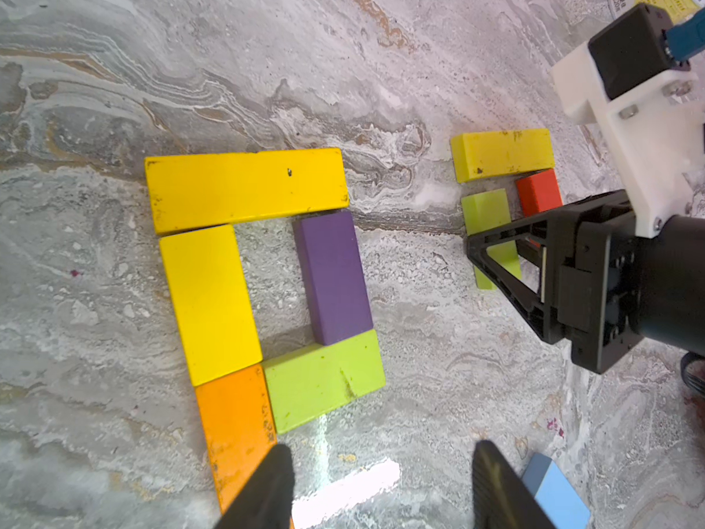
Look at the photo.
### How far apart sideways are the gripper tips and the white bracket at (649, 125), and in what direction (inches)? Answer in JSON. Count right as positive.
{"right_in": 4.8}

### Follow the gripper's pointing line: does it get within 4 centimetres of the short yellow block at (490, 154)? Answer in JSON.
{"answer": false}

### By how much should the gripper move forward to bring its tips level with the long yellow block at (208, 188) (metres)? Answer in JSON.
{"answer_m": 0.101}

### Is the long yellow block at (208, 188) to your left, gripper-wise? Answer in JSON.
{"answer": true}

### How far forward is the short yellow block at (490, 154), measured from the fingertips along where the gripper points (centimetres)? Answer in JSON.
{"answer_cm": 19.8}

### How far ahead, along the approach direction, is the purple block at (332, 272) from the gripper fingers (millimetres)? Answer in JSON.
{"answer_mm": 108}

